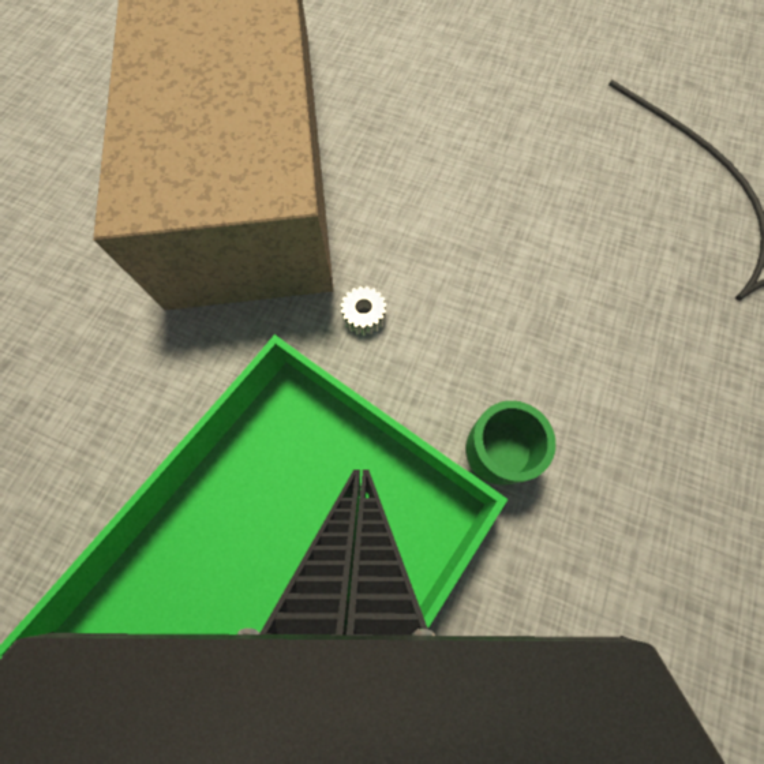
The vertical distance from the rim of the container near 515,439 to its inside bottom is 2.4 centimeters.
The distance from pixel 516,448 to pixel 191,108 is 22.5 centimeters.
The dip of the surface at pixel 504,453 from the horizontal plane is 0°.
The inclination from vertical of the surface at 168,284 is 0°.
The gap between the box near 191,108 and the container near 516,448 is 10.7 centimeters.
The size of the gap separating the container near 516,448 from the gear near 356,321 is 7.2 centimeters.
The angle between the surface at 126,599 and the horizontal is 0°.
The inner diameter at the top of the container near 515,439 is 2.9 centimeters.
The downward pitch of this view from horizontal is 71°.
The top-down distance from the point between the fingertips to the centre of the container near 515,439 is 6.9 centimeters.
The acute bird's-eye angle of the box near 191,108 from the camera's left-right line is 83°.
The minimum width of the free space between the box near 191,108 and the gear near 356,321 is 1.1 centimeters.
